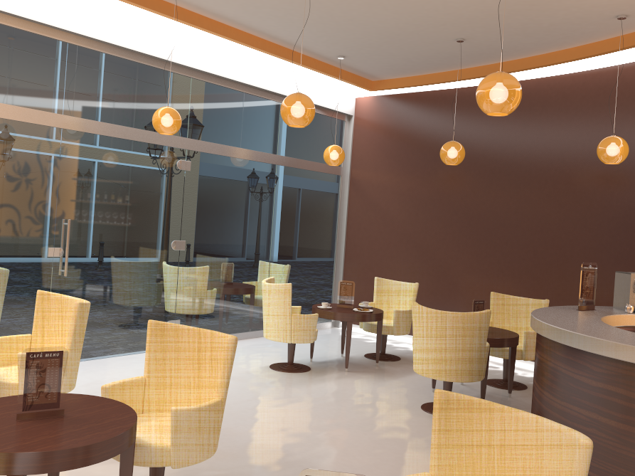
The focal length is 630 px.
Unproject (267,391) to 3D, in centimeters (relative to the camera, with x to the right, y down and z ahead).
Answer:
(-50, 152, 627)

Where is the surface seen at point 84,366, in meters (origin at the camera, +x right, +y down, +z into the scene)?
(-2.47, 1.37, 6.76)

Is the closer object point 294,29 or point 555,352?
point 555,352

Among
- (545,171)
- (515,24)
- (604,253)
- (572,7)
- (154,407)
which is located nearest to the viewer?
(154,407)

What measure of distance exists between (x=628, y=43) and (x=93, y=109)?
19.3 ft

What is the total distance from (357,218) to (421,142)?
1.64m

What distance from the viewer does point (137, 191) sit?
7.37 metres

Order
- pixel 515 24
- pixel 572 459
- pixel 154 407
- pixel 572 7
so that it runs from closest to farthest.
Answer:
pixel 572 459 → pixel 154 407 → pixel 572 7 → pixel 515 24

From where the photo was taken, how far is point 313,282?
392 inches

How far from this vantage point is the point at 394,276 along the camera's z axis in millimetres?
9777

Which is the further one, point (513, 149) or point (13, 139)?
point (513, 149)

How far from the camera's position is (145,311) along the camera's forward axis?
757cm

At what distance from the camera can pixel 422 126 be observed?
9518 mm

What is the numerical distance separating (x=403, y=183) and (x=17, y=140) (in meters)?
5.52

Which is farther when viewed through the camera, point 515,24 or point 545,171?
point 545,171

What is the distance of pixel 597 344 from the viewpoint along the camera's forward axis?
3910 mm

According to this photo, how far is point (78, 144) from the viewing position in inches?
266

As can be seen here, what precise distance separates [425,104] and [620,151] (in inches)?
147

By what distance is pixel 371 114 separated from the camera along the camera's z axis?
10129 mm

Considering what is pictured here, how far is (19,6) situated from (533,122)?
618 cm

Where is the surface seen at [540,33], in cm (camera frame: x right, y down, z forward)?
(251, -231, 703)

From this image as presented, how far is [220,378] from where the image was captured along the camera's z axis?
358 cm

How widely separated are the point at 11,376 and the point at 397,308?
16.9 ft
